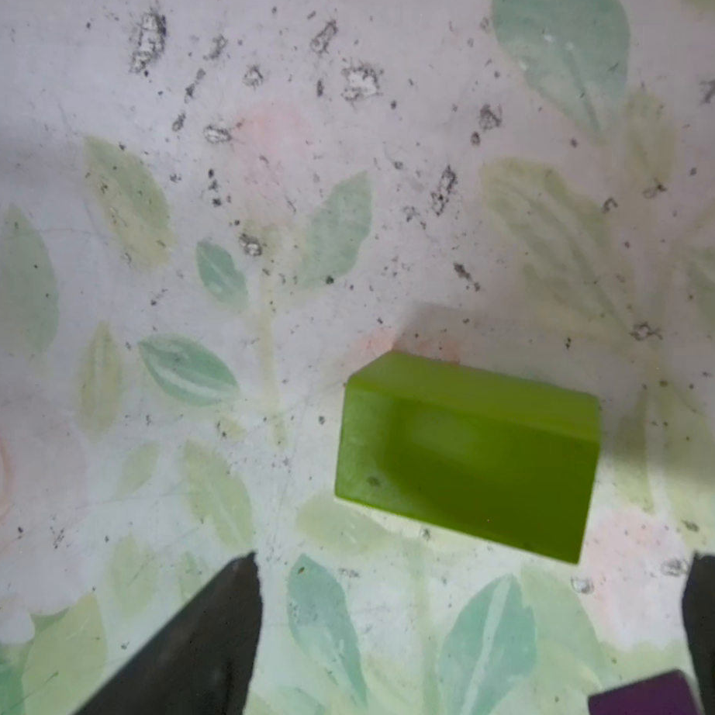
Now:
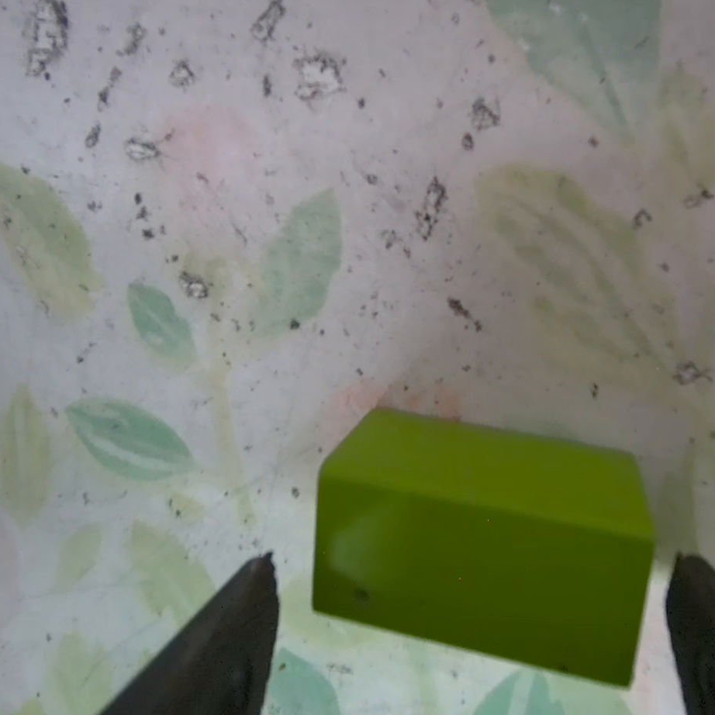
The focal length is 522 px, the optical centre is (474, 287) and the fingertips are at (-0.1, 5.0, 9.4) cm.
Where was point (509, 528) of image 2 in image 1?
[492, 431]
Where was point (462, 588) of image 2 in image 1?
[453, 480]
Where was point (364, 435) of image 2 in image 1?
[381, 365]
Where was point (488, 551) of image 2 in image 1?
[475, 450]
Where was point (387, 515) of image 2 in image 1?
[398, 419]
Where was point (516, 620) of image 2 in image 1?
[493, 507]
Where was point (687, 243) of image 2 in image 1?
[645, 225]
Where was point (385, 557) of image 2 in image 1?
[394, 452]
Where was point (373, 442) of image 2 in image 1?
[388, 369]
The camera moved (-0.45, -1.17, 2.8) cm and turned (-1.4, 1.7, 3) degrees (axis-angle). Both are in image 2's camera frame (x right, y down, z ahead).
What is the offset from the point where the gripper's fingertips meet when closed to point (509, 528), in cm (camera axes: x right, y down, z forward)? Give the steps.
In image 1: (492, 431)
Lens distortion: small
With the camera's turn undone = (492, 431) rotated by (1.4, -1.7, -3) degrees = (484, 417)
Disparity in y = 417 − 528 = -111 px
Pixels from centre = 417 − 287 = 130 px
Depth = (focal length × move down − pixels from centre × move ahead) / disparity = (522 × (-1.17) − 130 × 2.8) / (-111) = (-610.74 − 364) / (-111) = -974.74 / (-111) = 8.8 cm
Right of the camera ≈ 0.6 cm
Down from the camera ≈ 3.8 cm
From the fingertips = (right, down, depth) − fingertips = (0.6, 3.8, 8.8) − (-0.1, 5.0, 9.4) = (0.7, -1.2, -0.6) cm
If I closed now, would that point be between the fingertips? maybe
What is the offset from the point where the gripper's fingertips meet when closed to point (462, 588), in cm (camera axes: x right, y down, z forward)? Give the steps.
In image 1: (453, 480)
Lens distortion: small
With the camera's turn undone = (453, 480) rotated by (1.4, -1.7, -3) degrees = (447, 467)
Disparity in y = 467 − 588 = -121 px
Pixels from centre = 467 − 287 = 180 px
Depth = (focal length × move down − pixels from centre × move ahead) / disparity = (522 × (-1.17) − 180 × 2.8) / (-121) = (-610.74 − 504) / (-121) = -1114.74 / (-121) = 9.2 cm
Right of the camera ≈ -0.2 cm
Down from the camera ≈ 5.0 cm
From the fingertips = (right, down, depth) − fingertips = (-0.2, 5.0, 9.2) − (-0.1, 5.0, 9.4) = (-0.1, 0.0, -0.2) cm
If I closed now, would that point be between the fingertips? yes
